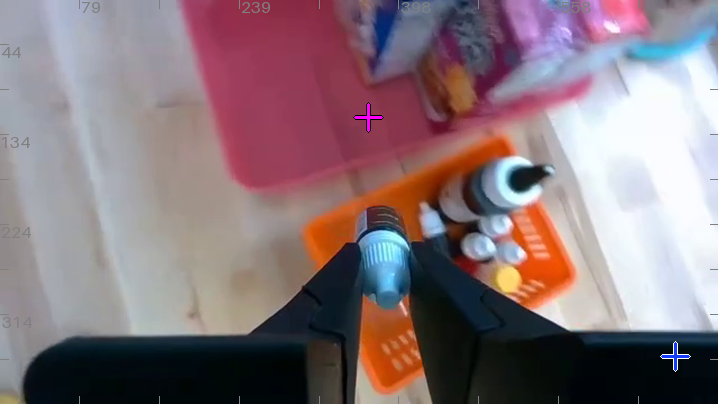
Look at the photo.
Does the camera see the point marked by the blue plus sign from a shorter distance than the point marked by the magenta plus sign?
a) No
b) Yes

b

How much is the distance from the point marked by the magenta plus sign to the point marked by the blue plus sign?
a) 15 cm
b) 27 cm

b

